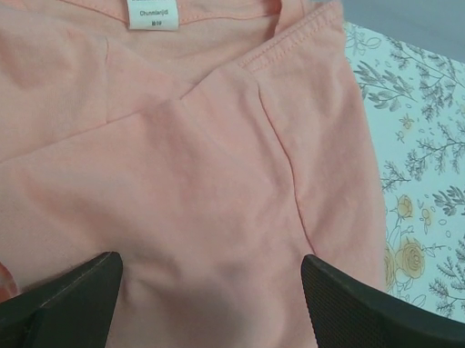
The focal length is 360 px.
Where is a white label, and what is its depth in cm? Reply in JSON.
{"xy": [150, 12], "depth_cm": 17.3}
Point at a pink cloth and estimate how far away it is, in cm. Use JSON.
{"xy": [203, 151], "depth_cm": 16.7}
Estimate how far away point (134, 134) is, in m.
0.157
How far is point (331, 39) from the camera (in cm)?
21.6
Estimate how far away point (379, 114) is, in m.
0.264
